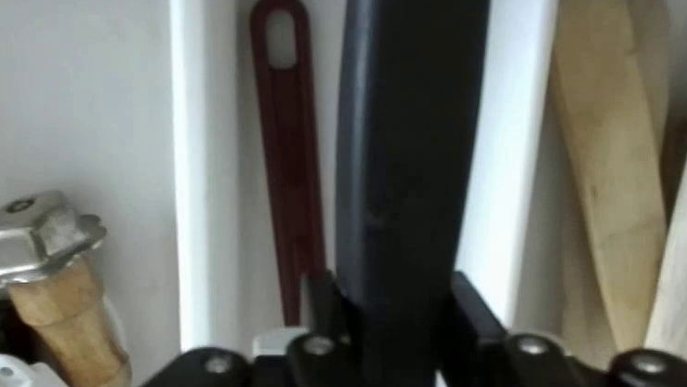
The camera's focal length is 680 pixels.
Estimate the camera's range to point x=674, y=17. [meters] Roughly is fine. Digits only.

0.23

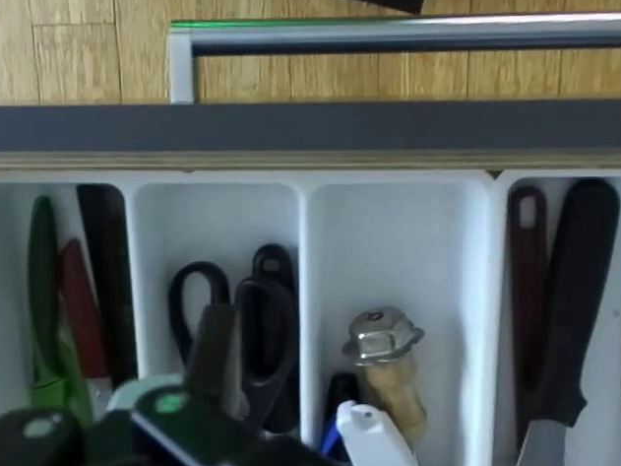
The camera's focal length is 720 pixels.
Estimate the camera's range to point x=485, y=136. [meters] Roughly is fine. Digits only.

0.30

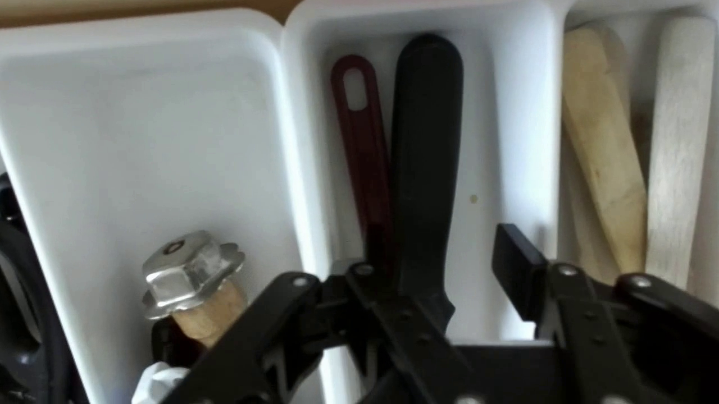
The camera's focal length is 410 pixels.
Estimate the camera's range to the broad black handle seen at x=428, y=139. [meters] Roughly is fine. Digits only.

0.18

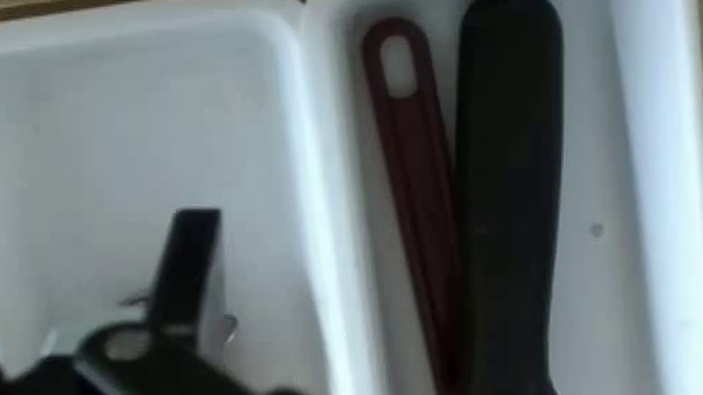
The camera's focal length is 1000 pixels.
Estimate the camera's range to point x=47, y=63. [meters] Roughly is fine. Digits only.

0.28

